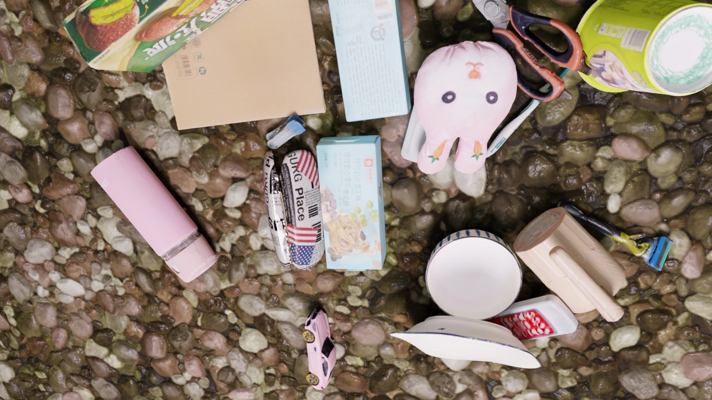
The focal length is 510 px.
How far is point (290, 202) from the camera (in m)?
0.639
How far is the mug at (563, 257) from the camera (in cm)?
60.2
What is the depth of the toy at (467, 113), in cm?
58.4
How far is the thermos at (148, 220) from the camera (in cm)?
71.7
